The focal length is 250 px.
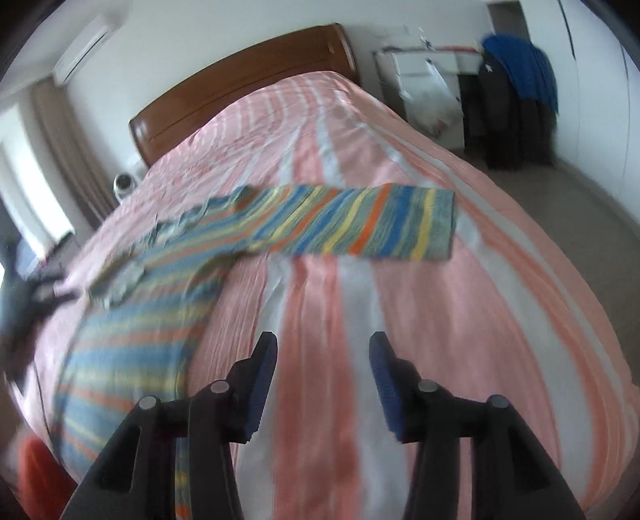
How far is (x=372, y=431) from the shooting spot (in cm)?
11.6

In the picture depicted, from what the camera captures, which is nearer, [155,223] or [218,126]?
[155,223]

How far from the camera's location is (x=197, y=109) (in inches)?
55.70

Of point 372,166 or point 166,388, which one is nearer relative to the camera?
point 166,388

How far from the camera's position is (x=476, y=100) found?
45.05 inches

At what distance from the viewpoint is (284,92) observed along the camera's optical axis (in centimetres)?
120.2

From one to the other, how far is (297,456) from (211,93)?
194.9 cm

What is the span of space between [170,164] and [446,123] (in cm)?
174.1

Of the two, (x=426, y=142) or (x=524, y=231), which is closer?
(x=524, y=231)

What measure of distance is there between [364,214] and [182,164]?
132.0 cm

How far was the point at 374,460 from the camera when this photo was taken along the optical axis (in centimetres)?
10.1

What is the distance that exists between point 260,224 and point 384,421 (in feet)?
0.90

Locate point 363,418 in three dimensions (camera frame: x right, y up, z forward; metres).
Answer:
(0.025, -0.093, 0.125)

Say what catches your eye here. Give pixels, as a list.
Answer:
- white cabinet [419,63]

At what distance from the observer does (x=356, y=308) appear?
0.18m

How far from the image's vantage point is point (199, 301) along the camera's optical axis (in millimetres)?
244

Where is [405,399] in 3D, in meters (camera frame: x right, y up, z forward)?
(0.027, -0.044, 0.067)

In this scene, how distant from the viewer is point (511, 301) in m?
0.13
